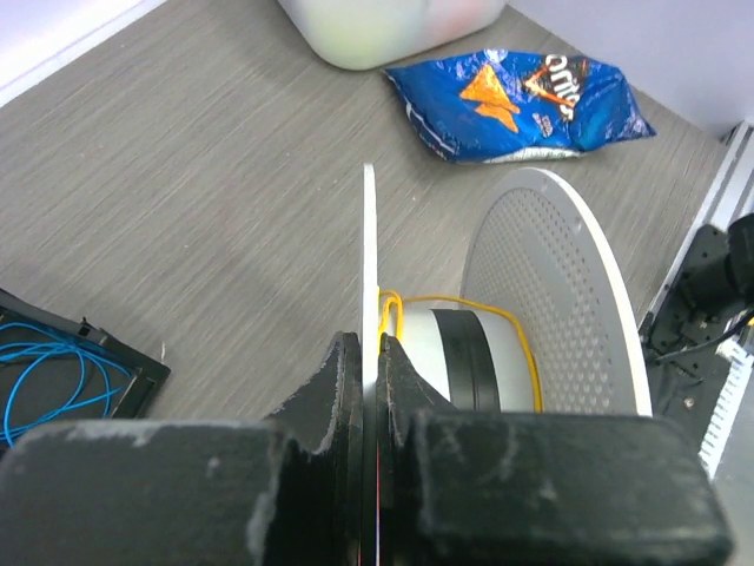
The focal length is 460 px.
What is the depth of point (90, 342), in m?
0.363
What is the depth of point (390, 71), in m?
0.573
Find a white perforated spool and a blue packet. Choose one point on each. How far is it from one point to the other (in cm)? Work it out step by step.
White perforated spool: pixel (540, 262), depth: about 15.9 cm
Blue packet: pixel (483, 106), depth: about 56.0 cm
Difference across the image: about 22.1 cm
Depth difference = 56.0 - 15.9 = 40.1 cm
Distance = sqrt(difference across the image^2 + depth difference^2) = sqrt(22.1^2 + 40.1^2) = 45.8 cm
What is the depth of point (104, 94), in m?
0.521
